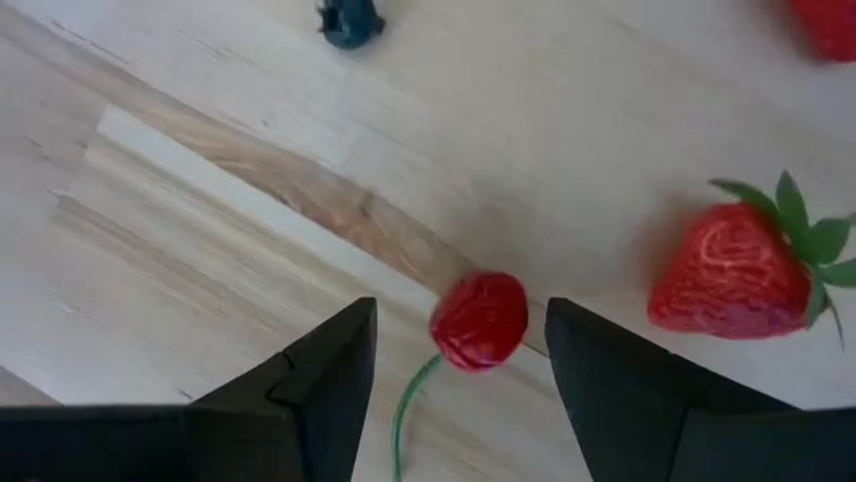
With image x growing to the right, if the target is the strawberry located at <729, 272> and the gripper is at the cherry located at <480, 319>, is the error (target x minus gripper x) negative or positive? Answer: Positive
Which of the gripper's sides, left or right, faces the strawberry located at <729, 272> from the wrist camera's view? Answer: Right
